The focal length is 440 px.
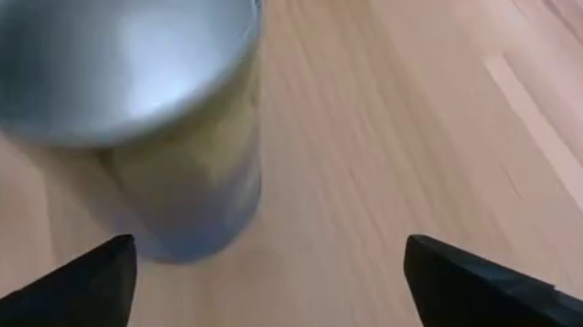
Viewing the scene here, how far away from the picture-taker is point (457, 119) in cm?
19.3

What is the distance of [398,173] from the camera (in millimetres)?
179

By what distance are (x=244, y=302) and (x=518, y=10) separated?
392 mm

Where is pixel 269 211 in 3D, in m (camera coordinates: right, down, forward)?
(-0.009, 0.018, 0.169)

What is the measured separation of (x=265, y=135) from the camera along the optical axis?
0.600ft

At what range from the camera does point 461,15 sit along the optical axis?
1.366 feet

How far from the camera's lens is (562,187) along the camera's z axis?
0.182m

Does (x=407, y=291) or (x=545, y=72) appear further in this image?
(x=545, y=72)

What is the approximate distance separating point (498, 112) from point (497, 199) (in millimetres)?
40

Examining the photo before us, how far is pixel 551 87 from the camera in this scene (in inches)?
15.23

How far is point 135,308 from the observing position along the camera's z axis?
149 mm

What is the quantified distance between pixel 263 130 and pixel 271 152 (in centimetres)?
1.1

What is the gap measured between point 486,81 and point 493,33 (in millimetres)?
239

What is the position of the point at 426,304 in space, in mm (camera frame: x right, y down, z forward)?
(30, 32, 102)

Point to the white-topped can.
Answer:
[111, 79]

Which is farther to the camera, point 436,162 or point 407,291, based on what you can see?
point 436,162

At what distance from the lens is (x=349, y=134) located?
18.6 cm

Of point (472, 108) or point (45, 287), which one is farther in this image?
point (472, 108)
